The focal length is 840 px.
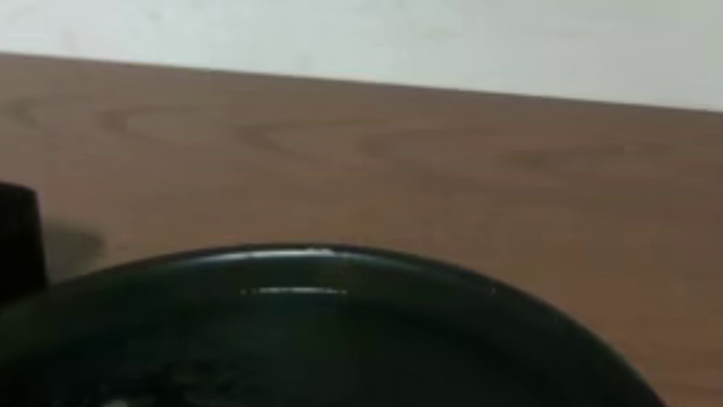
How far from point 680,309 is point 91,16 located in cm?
53.0

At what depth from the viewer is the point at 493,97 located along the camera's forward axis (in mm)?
613

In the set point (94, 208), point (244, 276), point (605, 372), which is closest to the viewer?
point (605, 372)

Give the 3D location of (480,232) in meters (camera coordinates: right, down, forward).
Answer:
(0.067, 0.016, 0.459)

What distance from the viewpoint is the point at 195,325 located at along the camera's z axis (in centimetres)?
39.6

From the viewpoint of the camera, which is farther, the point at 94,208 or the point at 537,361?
the point at 94,208

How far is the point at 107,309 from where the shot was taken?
40.4cm

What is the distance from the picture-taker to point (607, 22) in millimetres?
560

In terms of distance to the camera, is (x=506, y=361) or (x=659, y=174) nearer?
(x=506, y=361)

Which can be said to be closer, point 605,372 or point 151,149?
point 605,372

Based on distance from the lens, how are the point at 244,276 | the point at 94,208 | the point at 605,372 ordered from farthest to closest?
the point at 94,208
the point at 244,276
the point at 605,372

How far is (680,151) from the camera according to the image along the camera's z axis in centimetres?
51.5

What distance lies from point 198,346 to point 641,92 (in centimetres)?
36.0

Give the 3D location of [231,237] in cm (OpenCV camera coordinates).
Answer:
(-6.7, 1.8, 48.1)

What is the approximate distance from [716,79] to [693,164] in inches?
3.75

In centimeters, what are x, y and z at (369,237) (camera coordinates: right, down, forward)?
(0.7, 1.8, 46.6)

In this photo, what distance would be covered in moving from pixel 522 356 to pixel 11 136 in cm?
42.3

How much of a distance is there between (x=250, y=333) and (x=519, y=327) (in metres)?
0.120

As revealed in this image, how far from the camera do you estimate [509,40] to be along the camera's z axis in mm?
592

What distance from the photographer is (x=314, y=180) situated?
0.529m

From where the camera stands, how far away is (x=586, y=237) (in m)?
0.442

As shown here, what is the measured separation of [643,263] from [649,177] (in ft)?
0.313

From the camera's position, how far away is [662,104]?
22.61 inches
